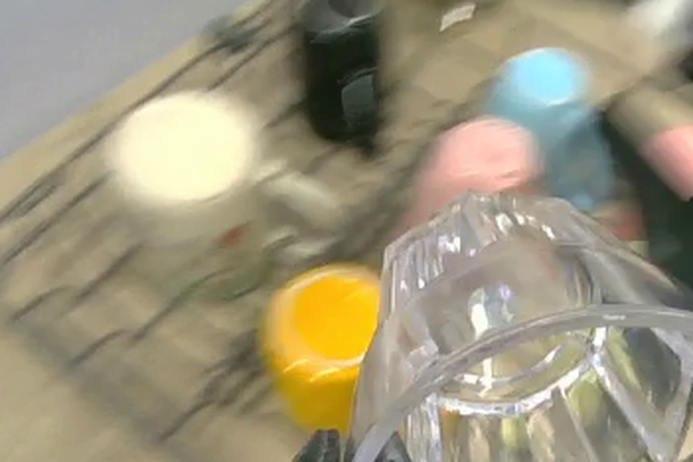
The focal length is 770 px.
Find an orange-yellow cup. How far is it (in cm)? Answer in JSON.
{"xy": [320, 320], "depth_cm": 46.7}
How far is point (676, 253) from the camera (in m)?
0.26
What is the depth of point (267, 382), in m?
0.55
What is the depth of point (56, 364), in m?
0.55
